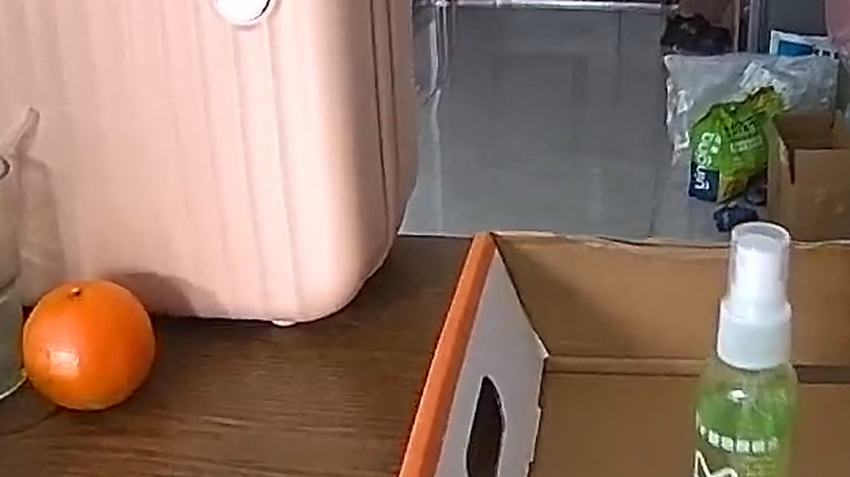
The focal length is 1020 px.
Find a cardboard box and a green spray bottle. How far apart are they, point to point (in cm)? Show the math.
Cardboard box: at (454, 460), depth ~ 32.2 cm
Green spray bottle: at (743, 446), depth ~ 31.4 cm
Difference in the image plane ~ 9.1 cm
Depth difference = 32.2 - 31.4 = 0.8 cm
Total distance = sqrt(difference in the image plane**2 + depth difference**2) = sqrt(9.1**2 + 0.8**2) = 9.1 cm
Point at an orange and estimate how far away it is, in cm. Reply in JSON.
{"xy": [90, 344], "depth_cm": 41.5}
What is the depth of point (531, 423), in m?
0.42
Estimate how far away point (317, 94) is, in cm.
43.5
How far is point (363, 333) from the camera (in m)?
0.50
